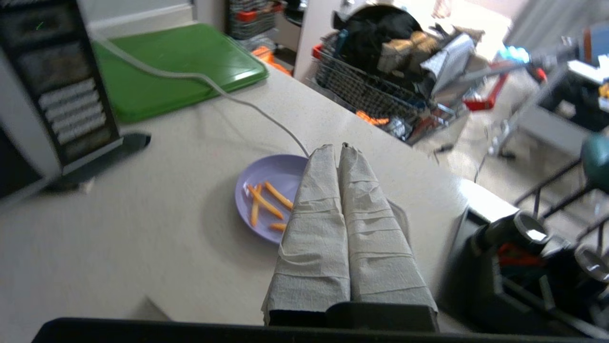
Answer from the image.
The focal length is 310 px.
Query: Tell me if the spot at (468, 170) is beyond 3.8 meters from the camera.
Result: no
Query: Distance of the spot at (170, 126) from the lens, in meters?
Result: 0.614 meters
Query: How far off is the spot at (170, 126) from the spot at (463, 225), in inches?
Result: 24.1 inches
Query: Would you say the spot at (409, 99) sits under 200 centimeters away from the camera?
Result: yes
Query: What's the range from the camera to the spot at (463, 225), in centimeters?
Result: 59.5 centimeters
